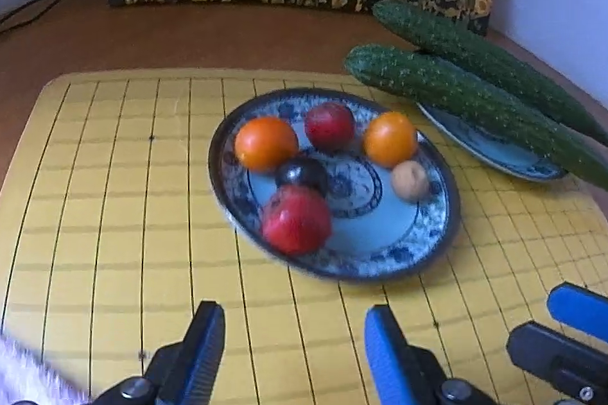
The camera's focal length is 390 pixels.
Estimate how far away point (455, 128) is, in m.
0.286
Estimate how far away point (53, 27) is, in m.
0.308
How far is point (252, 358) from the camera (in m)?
0.160
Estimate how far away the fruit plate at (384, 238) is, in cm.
22.0
